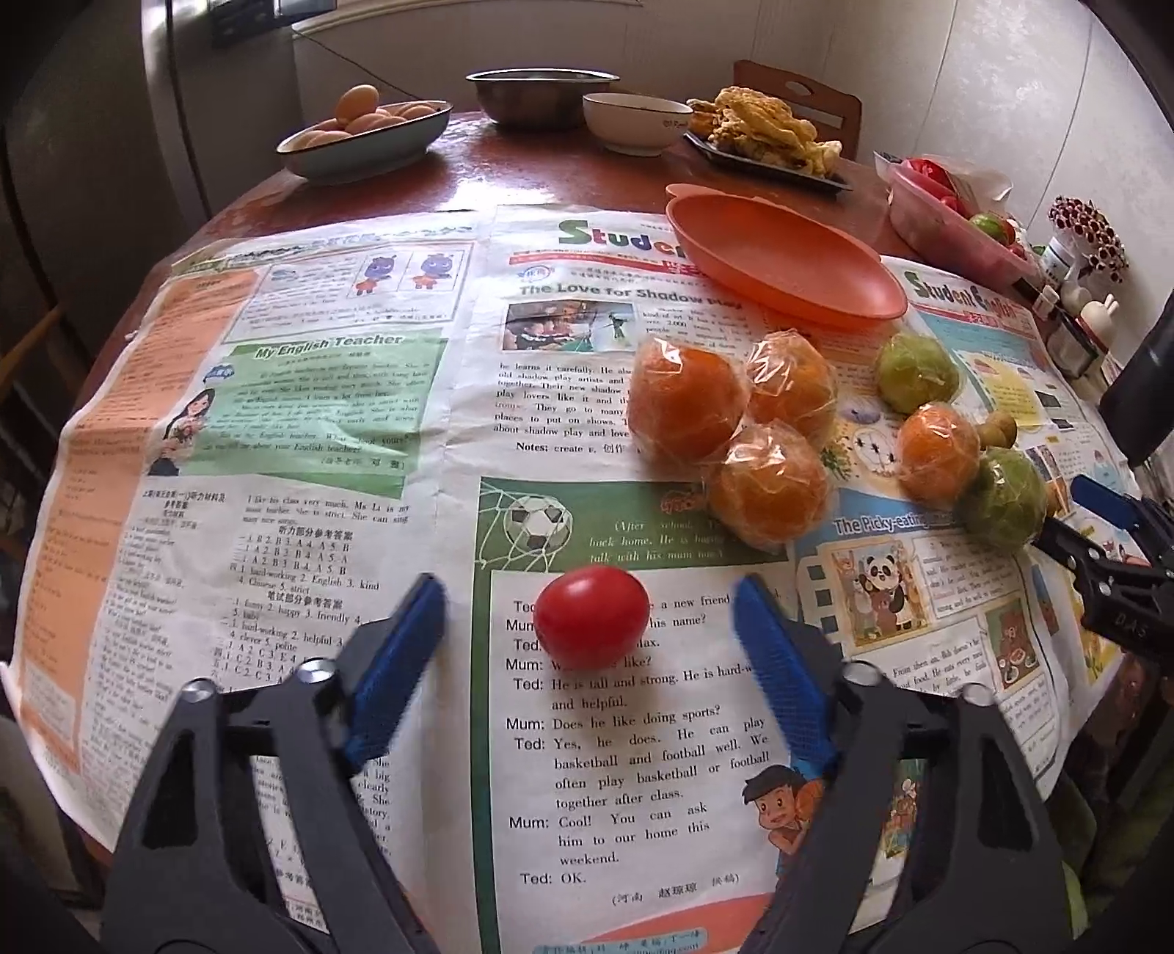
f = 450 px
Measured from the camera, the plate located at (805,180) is 39 centimeters away.
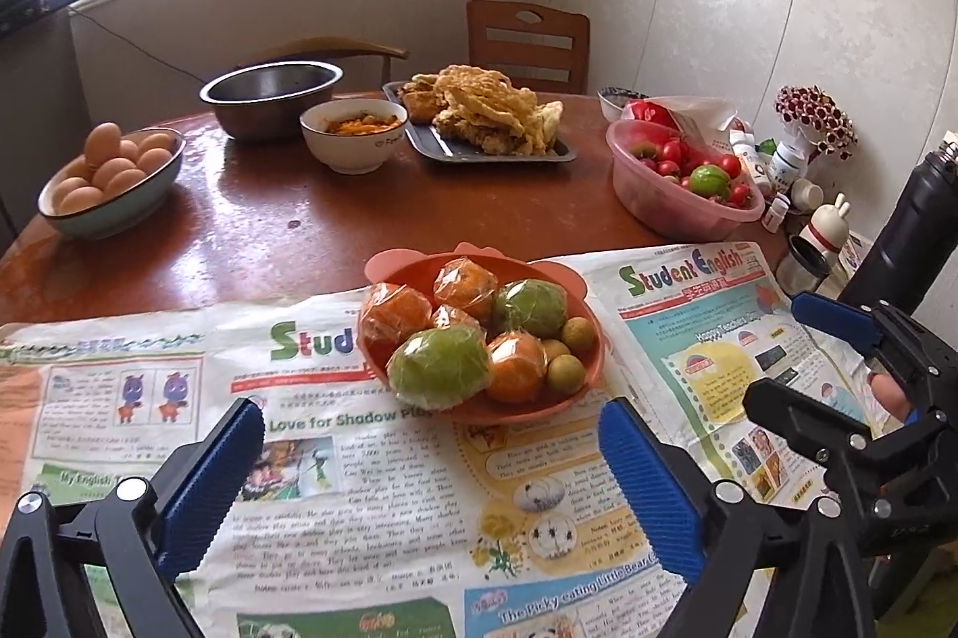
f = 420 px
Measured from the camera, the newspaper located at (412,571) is 17 centimeters away.
